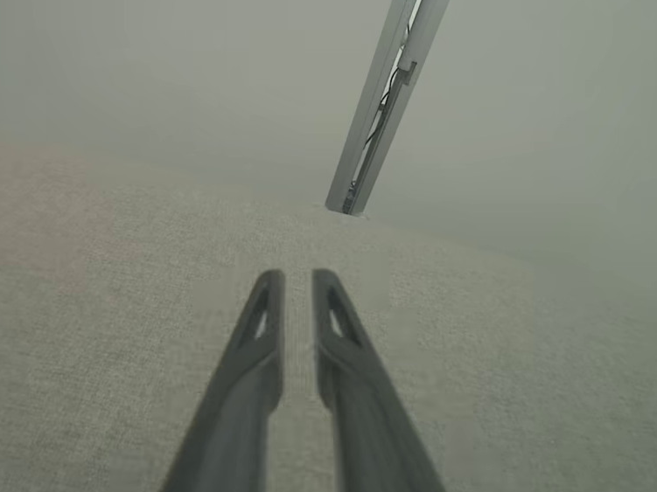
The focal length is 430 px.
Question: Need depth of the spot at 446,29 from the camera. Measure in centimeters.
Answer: Approximately 62.8 cm.

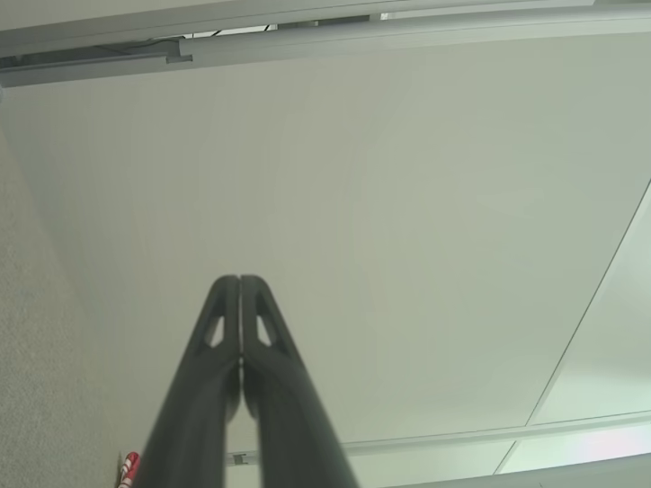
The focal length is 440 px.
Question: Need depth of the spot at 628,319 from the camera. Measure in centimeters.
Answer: Approximately 102.3 cm.

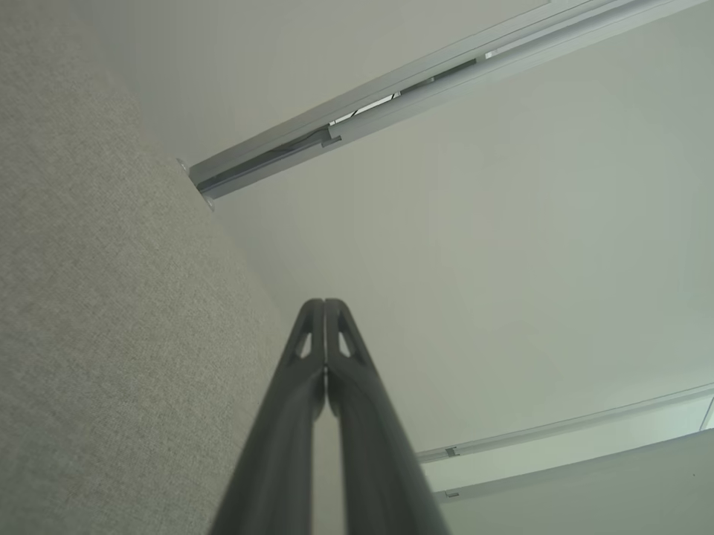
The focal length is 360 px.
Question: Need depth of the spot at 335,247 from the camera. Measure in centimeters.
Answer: Approximately 74.5 cm.

